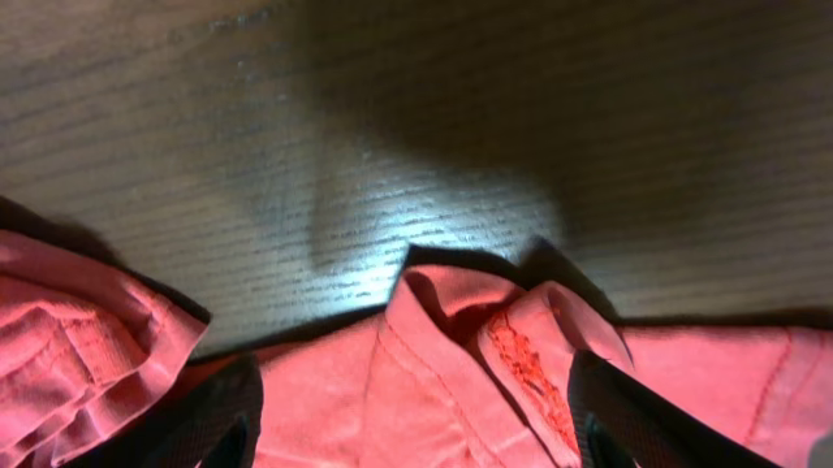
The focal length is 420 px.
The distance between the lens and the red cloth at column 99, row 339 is 119 mm.
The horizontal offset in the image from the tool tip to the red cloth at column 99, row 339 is 89 mm left.
